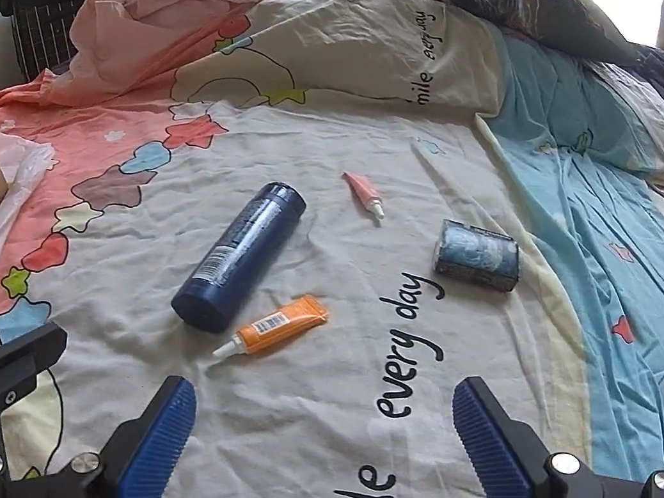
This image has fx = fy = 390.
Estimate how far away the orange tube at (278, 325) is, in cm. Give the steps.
Actual size ≈ 7.6 cm
Edge pixels: (214, 356), (322, 305)
Size in the image = √((322 - 214)² + (356 - 305)²) = 119 px
Distance from the camera = focal length · actual size / size in the image = 390 · 7.6 / 119 = 24.9 cm
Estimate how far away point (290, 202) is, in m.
0.300
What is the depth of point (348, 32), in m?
0.446
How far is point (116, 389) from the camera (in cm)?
21.1
